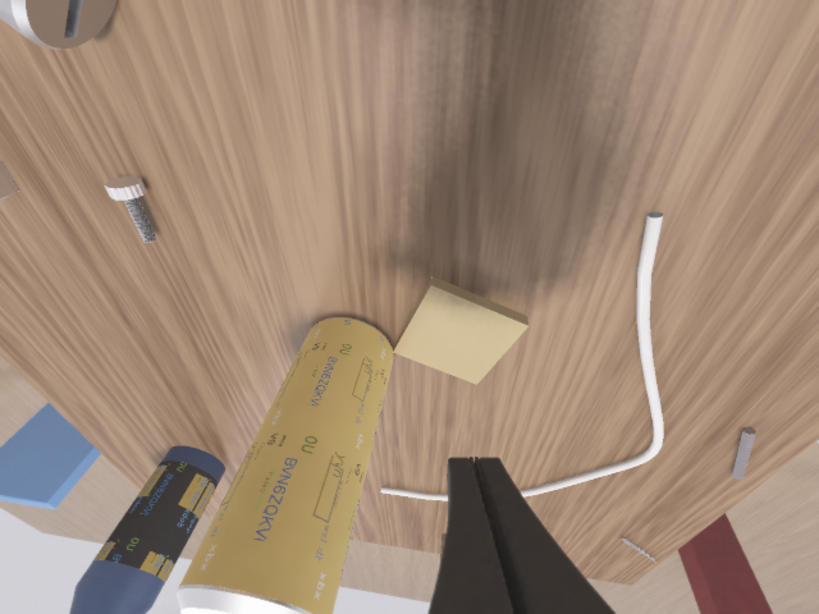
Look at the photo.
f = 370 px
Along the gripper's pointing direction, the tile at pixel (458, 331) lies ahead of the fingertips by 9 centimeters.
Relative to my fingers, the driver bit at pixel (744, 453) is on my right.
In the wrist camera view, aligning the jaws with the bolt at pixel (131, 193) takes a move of 14 centimeters left and 7 centimeters up.
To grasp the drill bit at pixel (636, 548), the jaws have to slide right.
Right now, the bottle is 31 centimeters from the gripper tips.
